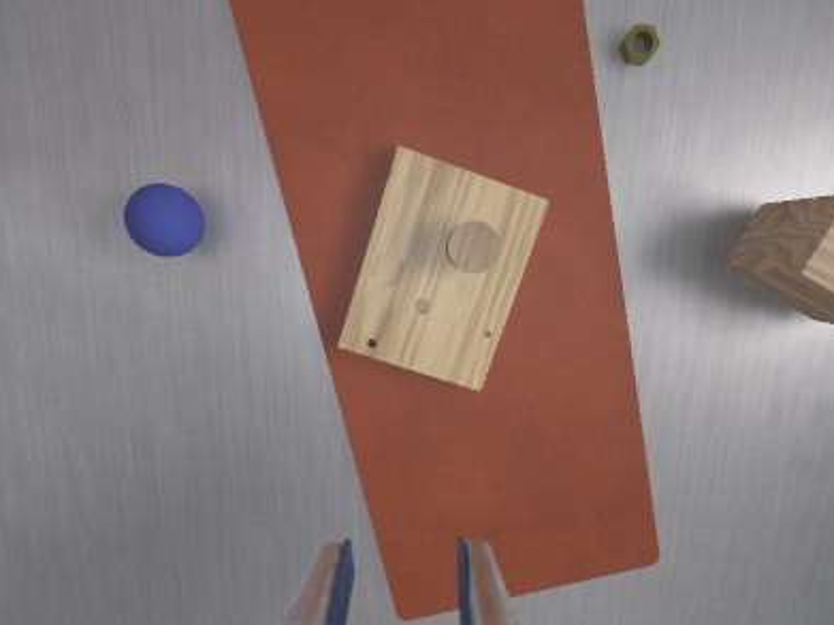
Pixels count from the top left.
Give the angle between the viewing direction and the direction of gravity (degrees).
7 degrees.
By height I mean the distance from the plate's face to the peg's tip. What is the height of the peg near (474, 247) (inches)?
0.8 inches.
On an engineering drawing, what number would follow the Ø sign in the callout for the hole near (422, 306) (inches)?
0.4 inches.
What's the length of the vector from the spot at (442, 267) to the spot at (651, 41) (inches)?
7.3 inches.
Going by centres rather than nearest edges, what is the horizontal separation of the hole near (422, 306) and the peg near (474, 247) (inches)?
1.9 inches.
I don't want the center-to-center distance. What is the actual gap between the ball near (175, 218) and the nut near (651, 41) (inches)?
10.8 inches.
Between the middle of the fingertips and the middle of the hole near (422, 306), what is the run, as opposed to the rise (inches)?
1.7 inches.
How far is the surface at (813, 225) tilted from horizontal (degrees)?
90 degrees.
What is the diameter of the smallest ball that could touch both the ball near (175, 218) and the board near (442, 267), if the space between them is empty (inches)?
3.8 inches.
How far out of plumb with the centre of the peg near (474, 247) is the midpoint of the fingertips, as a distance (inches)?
3.4 inches.
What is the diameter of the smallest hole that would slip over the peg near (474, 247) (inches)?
1.2 inches.
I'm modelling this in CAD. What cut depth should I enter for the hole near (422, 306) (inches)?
0.2 inches.
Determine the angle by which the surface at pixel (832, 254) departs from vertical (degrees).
90 degrees.
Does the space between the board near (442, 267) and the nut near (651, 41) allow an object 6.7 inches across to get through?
No.
